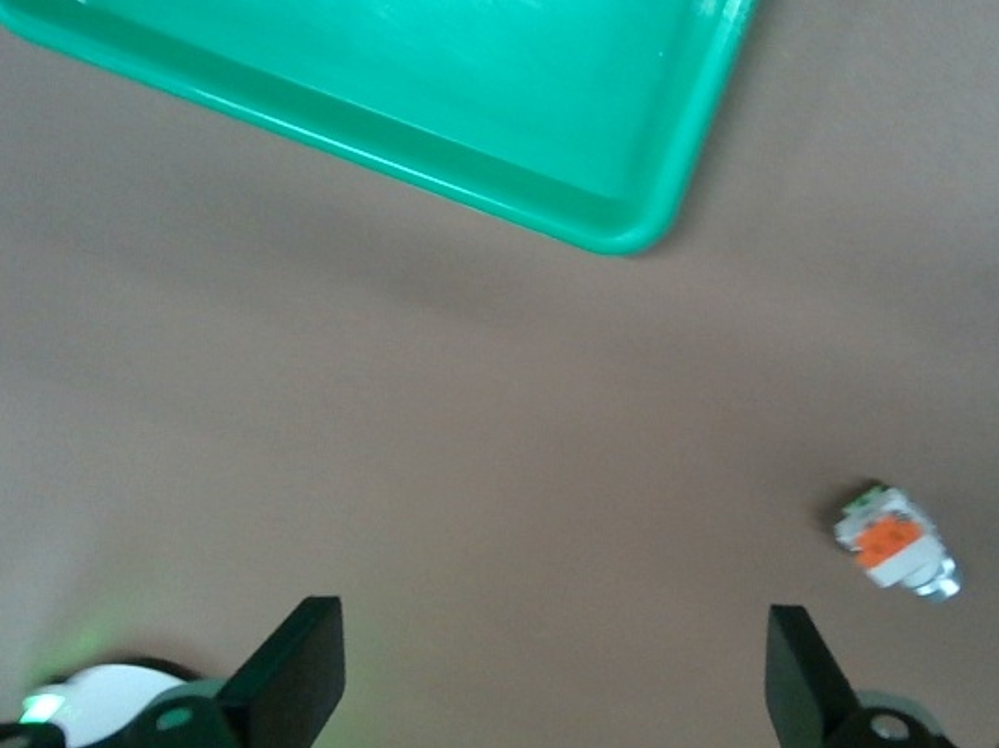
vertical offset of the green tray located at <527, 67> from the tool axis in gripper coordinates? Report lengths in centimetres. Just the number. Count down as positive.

-18.5

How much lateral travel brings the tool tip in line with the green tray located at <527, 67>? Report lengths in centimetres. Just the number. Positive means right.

-2.3

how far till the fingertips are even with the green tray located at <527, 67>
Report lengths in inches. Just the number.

6.9

